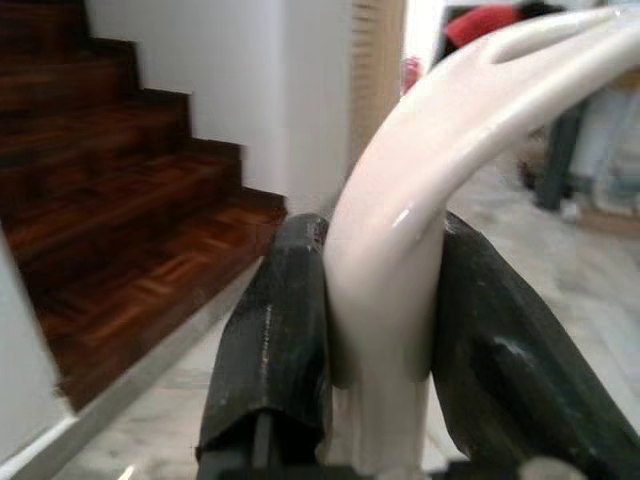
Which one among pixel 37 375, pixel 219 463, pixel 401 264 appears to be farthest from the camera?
pixel 37 375

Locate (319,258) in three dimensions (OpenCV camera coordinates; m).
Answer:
(0.000, 0.005, 0.073)

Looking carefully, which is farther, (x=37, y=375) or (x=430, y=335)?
(x=37, y=375)

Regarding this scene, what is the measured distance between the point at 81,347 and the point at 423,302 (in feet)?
3.205

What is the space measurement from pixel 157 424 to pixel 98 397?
0.140 metres

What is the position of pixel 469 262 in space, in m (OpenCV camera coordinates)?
(0.024, 0.005, 0.065)

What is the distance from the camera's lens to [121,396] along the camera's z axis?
3.007ft

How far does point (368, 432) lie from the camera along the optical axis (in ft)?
0.266

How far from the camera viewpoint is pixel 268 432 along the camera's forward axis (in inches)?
3.24

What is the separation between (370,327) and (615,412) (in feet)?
0.162

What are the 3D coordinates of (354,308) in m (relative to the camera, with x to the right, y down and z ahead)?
(0.005, 0.012, 0.065)

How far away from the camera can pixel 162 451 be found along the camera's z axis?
0.853 meters

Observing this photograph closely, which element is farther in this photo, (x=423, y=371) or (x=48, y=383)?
(x=48, y=383)

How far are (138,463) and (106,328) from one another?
11.44 inches

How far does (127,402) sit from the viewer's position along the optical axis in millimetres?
935

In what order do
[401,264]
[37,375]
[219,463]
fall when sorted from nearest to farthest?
[401,264]
[219,463]
[37,375]

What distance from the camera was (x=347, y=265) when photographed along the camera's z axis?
6.3 centimetres

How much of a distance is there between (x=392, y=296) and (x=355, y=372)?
0.061ft

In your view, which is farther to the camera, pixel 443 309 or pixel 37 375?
pixel 37 375

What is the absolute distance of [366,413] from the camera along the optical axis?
7.8 centimetres

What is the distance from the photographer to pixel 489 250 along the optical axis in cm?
7.1

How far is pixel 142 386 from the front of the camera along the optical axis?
0.967 metres

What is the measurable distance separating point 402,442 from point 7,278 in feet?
2.684
